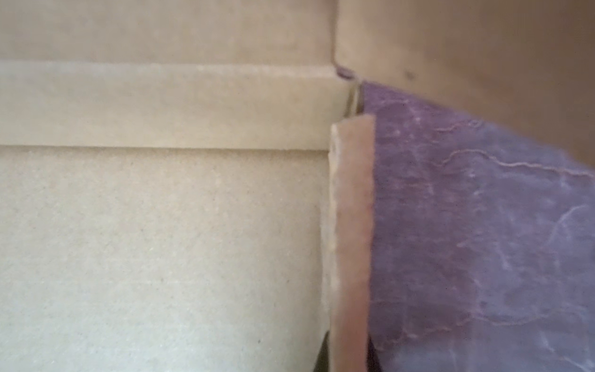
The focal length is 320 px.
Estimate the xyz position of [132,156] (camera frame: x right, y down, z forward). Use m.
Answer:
(-0.051, -0.009, 0.109)

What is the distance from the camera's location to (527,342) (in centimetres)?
10.2

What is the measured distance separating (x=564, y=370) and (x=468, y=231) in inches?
2.18

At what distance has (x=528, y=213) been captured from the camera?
10.2cm

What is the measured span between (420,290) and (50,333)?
117 mm

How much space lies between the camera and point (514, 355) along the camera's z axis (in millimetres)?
102

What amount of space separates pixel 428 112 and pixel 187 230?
0.09m

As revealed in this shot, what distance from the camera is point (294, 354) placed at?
0.10 metres

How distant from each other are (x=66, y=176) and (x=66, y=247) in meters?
0.02

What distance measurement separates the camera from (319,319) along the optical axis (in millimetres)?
103

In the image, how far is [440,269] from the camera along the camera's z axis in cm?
10.5

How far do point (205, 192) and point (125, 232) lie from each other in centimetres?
2.7

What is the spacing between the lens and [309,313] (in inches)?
4.08

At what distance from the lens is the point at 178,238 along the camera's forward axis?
10.8 centimetres

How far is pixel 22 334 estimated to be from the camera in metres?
0.11

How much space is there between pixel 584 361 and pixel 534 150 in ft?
0.23

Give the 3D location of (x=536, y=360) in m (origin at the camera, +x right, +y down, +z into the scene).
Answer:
(0.082, 0.056, 0.101)

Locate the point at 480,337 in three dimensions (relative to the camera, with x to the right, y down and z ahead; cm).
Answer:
(6.3, 4.8, 10.3)
